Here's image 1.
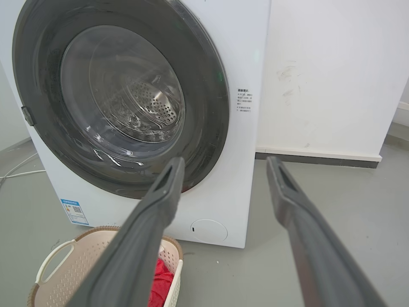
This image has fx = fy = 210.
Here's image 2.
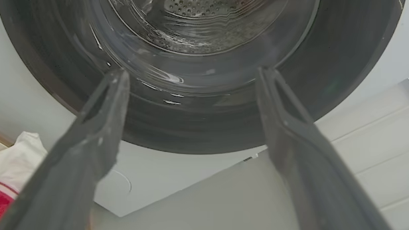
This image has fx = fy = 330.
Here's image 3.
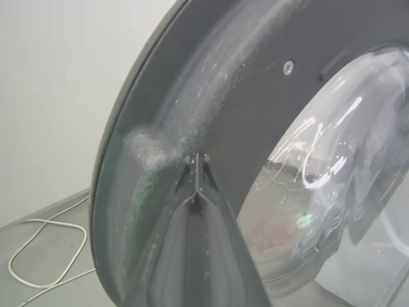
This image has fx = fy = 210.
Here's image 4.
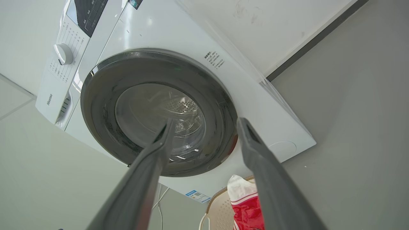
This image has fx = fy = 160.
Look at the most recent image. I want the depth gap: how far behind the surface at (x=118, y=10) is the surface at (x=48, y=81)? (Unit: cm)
12.6 cm
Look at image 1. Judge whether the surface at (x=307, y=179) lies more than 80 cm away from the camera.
yes
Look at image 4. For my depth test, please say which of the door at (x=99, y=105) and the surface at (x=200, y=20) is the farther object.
the door at (x=99, y=105)
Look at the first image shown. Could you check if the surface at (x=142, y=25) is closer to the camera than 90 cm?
yes
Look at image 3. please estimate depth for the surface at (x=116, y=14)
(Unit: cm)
64.2 cm
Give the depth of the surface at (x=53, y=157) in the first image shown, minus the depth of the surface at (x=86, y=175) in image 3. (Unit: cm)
-22.6 cm
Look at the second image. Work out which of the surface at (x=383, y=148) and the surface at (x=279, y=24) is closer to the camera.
the surface at (x=279, y=24)
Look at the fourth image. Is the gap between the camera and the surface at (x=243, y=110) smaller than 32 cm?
no
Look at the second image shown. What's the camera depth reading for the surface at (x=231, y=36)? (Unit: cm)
51.2 cm
